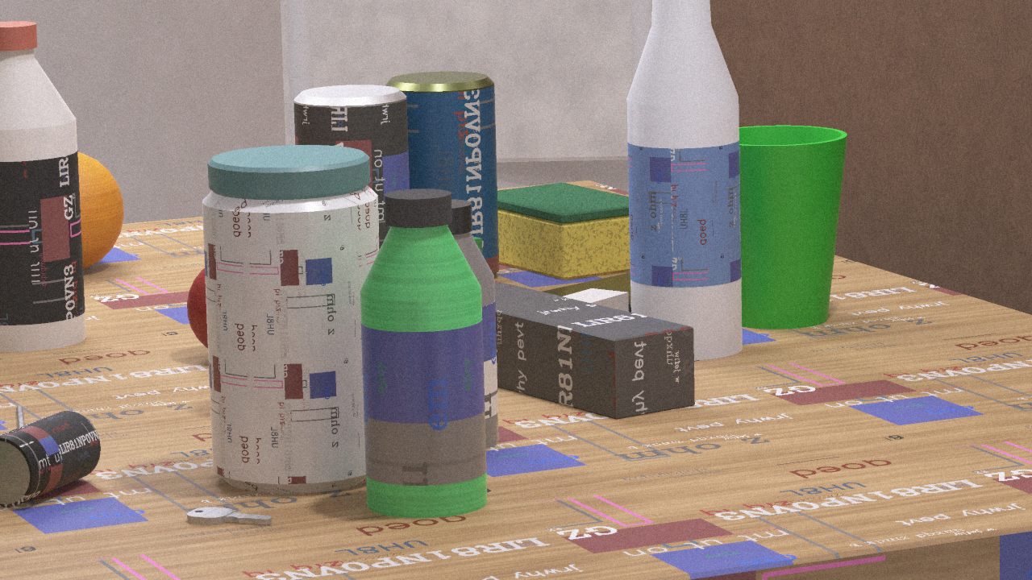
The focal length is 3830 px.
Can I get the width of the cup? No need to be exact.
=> 6 cm
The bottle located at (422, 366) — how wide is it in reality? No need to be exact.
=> 5 cm
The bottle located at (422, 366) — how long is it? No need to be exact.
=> 15 cm
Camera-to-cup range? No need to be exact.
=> 211 cm
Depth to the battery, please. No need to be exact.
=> 176 cm
